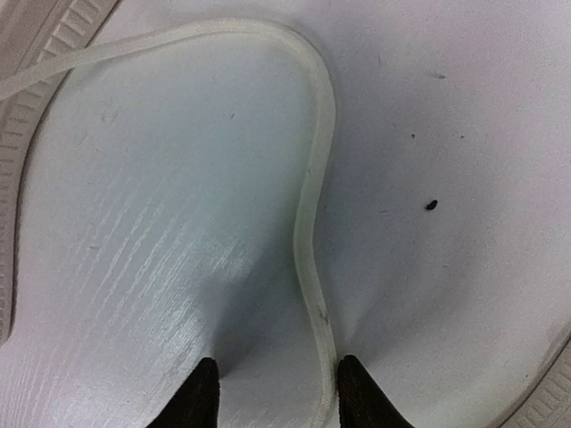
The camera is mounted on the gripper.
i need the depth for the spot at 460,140 Approximately 8.7 cm
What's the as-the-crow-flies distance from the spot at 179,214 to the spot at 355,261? Approximately 5.5 cm
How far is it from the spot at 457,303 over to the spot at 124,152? Approximately 12.3 cm
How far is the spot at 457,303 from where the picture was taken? Approximately 9.2 cm
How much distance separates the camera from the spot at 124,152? Approximately 8.9 cm
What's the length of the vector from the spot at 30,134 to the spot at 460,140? Approximately 15.5 cm
